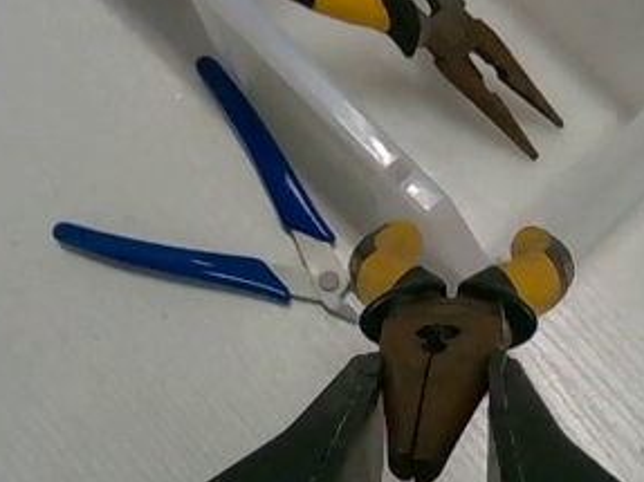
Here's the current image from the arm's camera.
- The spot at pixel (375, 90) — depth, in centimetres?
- approx. 36.0 centimetres
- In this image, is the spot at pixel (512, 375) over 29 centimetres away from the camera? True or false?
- false
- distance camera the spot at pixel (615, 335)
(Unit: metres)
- approx. 0.325 metres
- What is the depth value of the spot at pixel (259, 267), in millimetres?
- approx. 340 millimetres
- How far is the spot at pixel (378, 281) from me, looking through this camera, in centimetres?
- approx. 18.7 centimetres
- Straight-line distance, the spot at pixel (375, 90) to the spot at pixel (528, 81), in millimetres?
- approx. 63 millimetres
